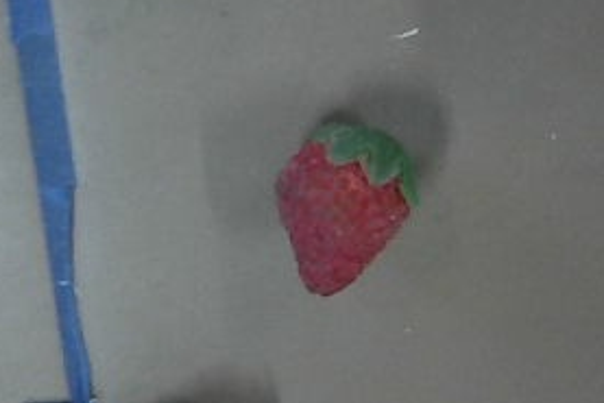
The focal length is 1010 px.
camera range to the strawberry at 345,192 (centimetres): 22.6
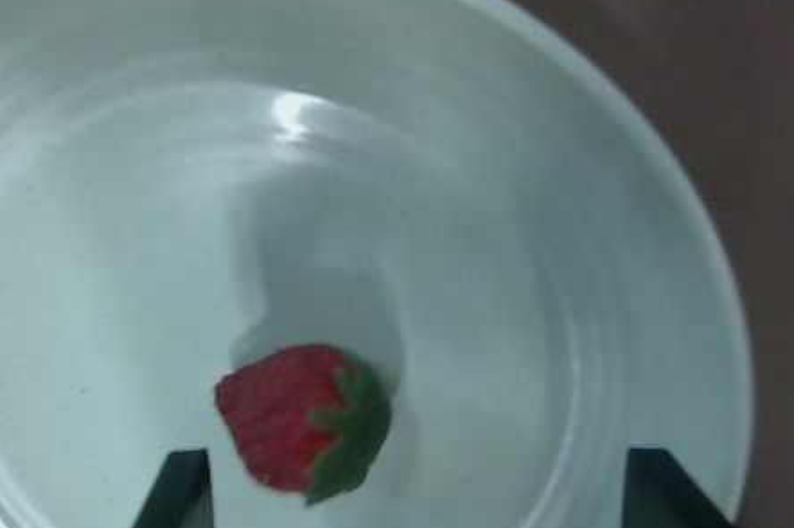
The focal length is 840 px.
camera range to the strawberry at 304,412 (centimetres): 17.5
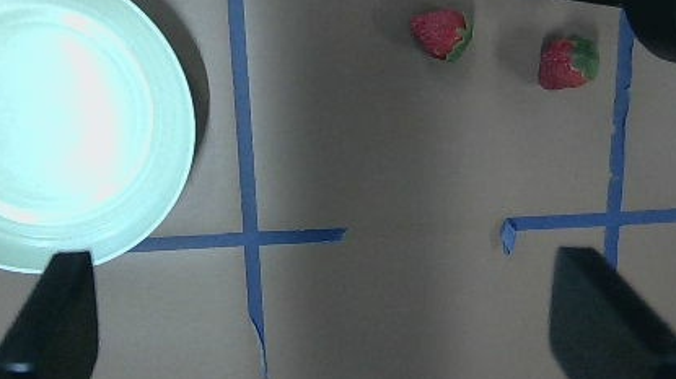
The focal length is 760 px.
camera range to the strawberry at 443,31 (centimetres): 44.0
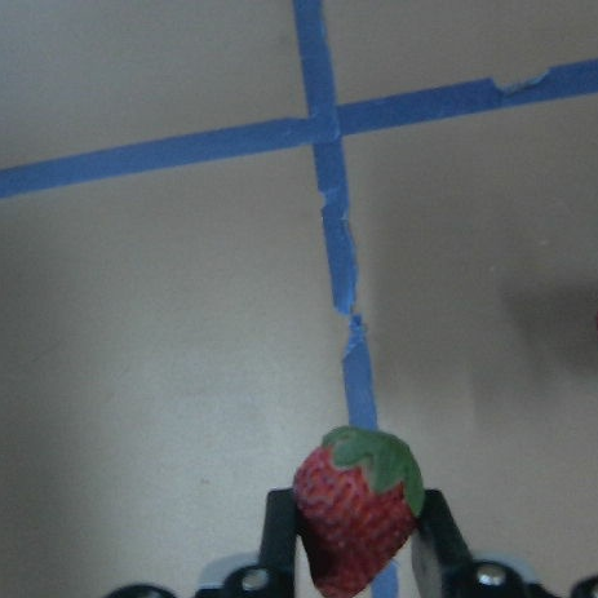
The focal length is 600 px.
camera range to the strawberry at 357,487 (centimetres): 13.7
